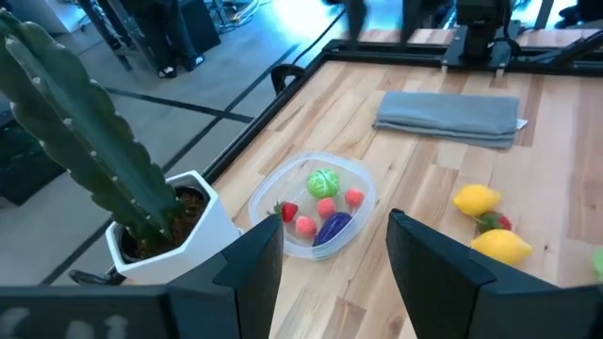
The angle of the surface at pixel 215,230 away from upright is 3 deg.
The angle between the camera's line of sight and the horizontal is 44 deg.
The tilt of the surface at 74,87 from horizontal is 87 deg.
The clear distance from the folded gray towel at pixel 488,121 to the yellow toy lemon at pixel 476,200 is 4.7 in.
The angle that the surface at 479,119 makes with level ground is 2 deg.
